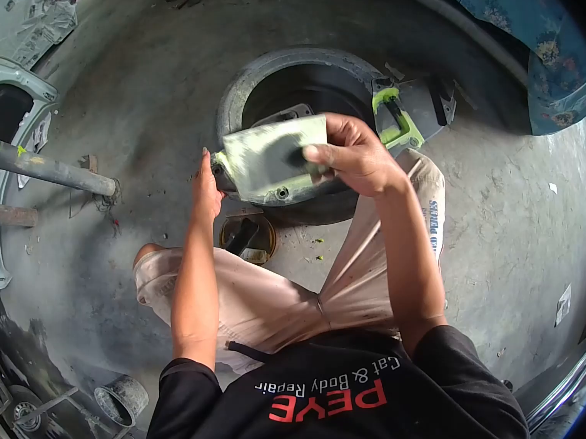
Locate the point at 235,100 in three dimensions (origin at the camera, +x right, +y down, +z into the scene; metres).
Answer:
(-0.156, -0.336, 0.589)

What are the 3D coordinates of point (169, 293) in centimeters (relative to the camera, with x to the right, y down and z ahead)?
(-23.9, 14.6, 40.3)

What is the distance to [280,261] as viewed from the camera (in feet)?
2.507

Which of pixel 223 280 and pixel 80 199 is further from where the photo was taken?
pixel 80 199

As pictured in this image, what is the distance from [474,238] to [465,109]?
58.5 centimetres

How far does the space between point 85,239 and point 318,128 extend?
1.096 m

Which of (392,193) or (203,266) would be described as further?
(203,266)

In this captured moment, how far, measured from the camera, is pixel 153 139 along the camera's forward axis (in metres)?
0.790

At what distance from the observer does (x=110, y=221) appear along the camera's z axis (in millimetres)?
769

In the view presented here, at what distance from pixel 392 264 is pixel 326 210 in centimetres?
25.8

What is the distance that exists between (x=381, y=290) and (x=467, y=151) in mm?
809

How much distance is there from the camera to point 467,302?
737 mm

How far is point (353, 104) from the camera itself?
0.764 m

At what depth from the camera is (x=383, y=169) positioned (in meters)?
0.263

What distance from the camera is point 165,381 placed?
241 millimetres

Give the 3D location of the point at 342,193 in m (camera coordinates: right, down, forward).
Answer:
(0.118, -0.061, 0.553)

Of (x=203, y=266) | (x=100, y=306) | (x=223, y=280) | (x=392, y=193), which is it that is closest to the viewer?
(x=392, y=193)

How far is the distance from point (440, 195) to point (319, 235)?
41.2cm

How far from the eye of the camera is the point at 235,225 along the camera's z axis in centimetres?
58.1

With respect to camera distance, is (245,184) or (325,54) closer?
(245,184)

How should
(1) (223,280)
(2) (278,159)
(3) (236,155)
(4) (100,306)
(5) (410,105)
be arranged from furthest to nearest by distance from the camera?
(4) (100,306) → (5) (410,105) → (1) (223,280) → (2) (278,159) → (3) (236,155)

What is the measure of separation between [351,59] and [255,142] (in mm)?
596

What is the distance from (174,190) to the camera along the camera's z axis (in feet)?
2.518
